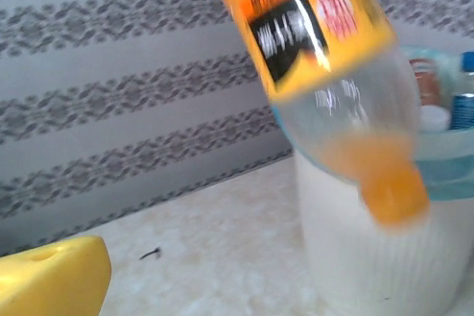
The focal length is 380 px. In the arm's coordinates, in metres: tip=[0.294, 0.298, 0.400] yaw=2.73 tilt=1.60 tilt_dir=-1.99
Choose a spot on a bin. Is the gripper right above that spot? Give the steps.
Bin: at (397, 272)
Spot straight below the gripper: below the image
Gap right in the image ≈ 0.111 m
Gap up in the image ≈ 0.236 m
Image right, in the arm's axes = (cos(yaw), sin(yaw)) = (cos(2.73), sin(2.73)) = (-0.916, 0.400)
Image up, in the arm's axes = (-sin(yaw), cos(yaw)) = (-0.400, -0.916)
Move = gap right · image right + gap up · image up = 0.111 · (-0.916, 0.400) + 0.236 · (-0.400, -0.916) = (-0.196, -0.172) m
Goal = tip + move = (0.294, 0.298) + (-0.196, -0.172) = (0.098, 0.126) m
Distance to move = √((-0.196)² + (-0.172)²) = 0.261 m
Lined up (within 0.02 m)? 0.261 ≥ 0.02, so no
